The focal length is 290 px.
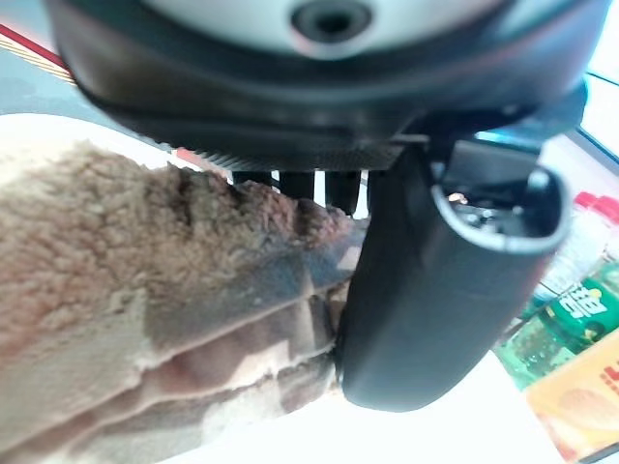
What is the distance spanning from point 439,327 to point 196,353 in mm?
67

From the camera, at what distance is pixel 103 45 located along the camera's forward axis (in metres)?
0.046

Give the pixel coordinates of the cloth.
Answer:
[135,290]

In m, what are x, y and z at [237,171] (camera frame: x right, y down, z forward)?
(-0.025, -0.022, 0.085)

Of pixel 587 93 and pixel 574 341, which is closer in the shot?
pixel 587 93

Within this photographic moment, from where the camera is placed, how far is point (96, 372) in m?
0.075

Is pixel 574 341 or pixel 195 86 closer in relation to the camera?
pixel 195 86

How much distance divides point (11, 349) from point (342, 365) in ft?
0.268

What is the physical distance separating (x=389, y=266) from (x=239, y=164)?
46 mm

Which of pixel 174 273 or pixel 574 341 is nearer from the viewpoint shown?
pixel 174 273

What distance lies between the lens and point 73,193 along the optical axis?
7.5cm

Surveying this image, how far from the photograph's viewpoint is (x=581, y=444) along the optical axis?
0.745ft

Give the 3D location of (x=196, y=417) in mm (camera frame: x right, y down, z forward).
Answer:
(-37, 50, 86)

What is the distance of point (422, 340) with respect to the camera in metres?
0.067

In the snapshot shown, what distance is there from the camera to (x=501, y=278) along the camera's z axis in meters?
0.053

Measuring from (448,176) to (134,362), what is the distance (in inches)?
3.50

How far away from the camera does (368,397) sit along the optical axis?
3.31 inches

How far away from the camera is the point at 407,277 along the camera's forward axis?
0.060 m
